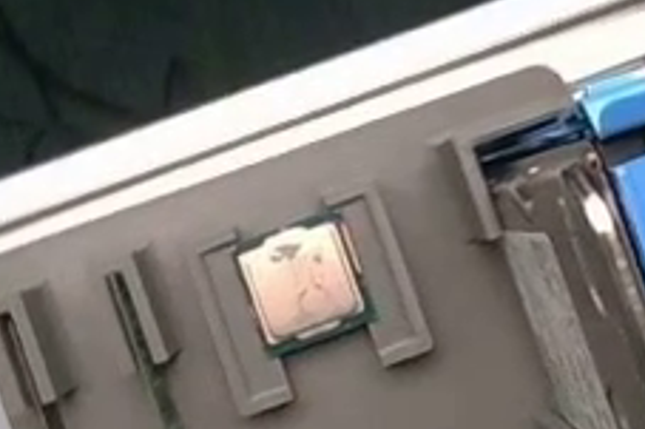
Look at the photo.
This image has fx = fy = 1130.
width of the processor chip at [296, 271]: 0.035 m.
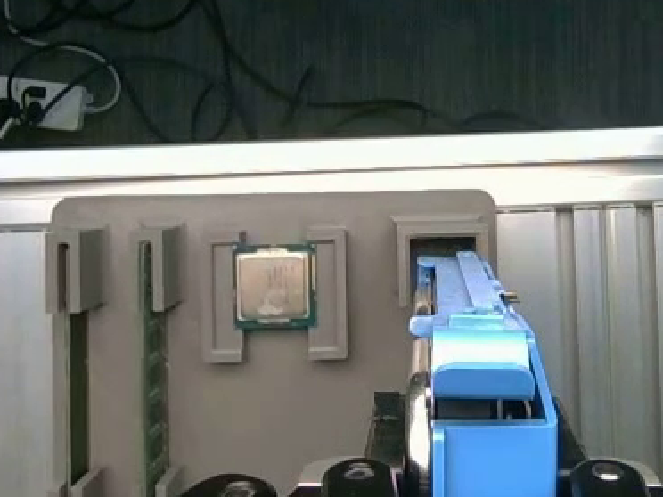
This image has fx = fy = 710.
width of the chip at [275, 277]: 0.035 m.
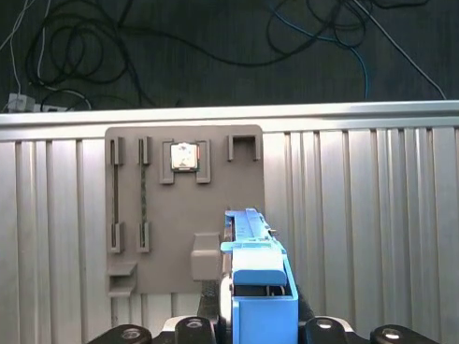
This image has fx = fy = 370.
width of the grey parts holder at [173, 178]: 0.201 m.
